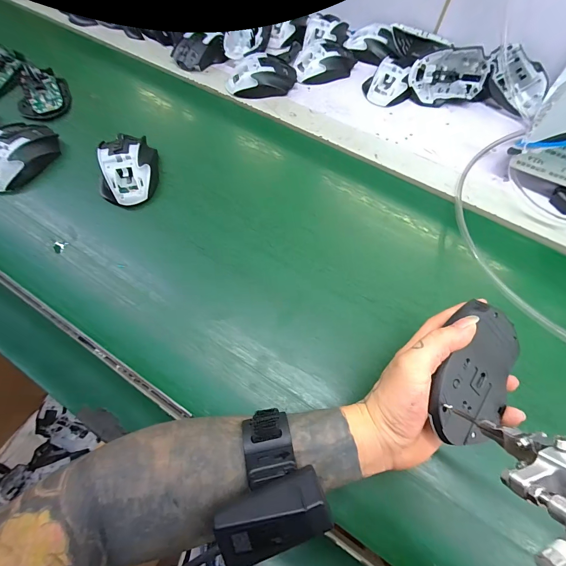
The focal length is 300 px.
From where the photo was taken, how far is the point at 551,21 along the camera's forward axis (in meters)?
0.43

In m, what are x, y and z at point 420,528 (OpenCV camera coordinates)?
(0.120, 0.214, 0.264)

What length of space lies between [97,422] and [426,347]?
11.60 inches

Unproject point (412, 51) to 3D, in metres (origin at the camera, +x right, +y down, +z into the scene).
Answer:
(0.212, -0.377, 0.493)

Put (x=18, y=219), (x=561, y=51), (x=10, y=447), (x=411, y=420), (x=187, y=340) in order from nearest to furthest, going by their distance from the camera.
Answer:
(x=411, y=420) → (x=187, y=340) → (x=18, y=219) → (x=561, y=51) → (x=10, y=447)

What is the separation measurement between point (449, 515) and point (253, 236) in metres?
0.34

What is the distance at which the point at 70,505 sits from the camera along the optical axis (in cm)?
18.6

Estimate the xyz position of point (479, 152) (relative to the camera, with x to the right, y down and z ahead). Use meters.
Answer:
(0.292, -0.194, 0.450)

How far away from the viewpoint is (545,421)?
0.31m

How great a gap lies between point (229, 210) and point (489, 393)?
33.8cm

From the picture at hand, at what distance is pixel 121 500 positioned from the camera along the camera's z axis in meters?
0.20

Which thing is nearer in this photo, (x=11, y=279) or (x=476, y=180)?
(x=11, y=279)

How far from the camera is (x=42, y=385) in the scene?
0.29 metres

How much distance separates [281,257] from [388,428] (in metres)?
0.22

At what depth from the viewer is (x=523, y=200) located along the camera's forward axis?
0.41 metres

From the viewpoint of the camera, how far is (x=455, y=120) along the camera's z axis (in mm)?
485

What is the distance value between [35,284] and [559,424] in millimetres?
591

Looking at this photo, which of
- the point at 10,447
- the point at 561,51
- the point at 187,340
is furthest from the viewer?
the point at 10,447

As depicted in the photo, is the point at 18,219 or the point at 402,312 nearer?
the point at 402,312

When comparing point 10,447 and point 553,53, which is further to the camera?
point 10,447

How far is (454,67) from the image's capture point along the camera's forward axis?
48.2cm

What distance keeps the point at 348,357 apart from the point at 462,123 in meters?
0.43

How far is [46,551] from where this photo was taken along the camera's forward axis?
0.17 m
